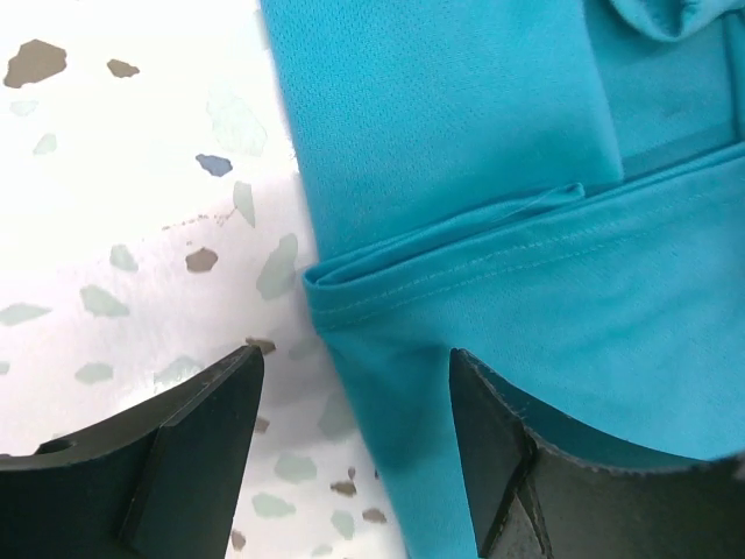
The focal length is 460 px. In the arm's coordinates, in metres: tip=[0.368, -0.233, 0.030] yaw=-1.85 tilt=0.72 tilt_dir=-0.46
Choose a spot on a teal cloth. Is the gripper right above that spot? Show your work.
Teal cloth: pixel (524, 165)
Going straight down, the gripper lands at: (352, 350)
Error right in the image ~ 0.059 m
Error up in the image ~ 0.063 m
Image right, in the arm's axes = (cos(yaw), sin(yaw)) = (cos(-1.85), sin(-1.85)) = (-0.276, -0.961)
Image up, in the arm's axes = (-sin(yaw), cos(yaw)) = (0.961, -0.276)
Move = error right * image right + error up * image up = 0.059 * (-0.276, -0.961) + 0.063 * (0.961, -0.276) = (0.044, -0.074) m
Goal = tip + move = (0.368, -0.233) + (0.044, -0.074) = (0.412, -0.307) m
Length of the move = sqrt(0.044**2 + (-0.074)**2) = 0.086 m
Lined up (within 0.02 m)? 0.086 >= 0.02, so no
